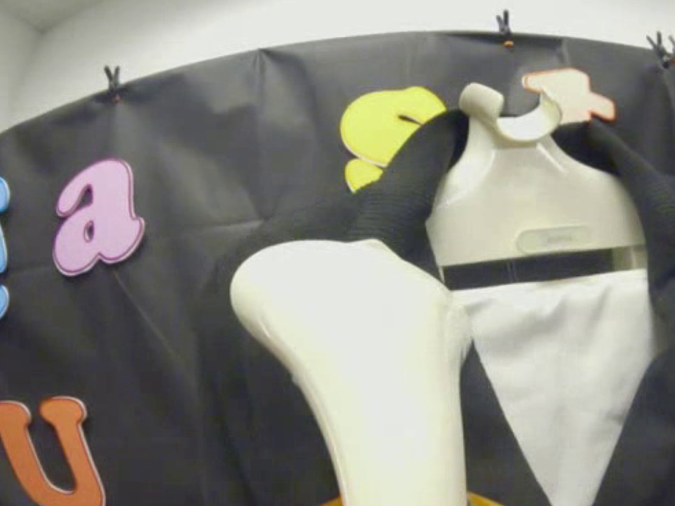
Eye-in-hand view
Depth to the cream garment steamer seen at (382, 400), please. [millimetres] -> 112 mm
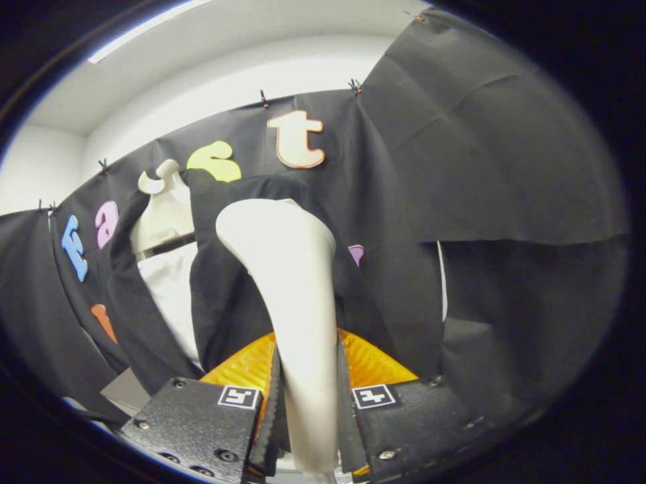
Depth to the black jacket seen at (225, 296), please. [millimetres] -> 208 mm
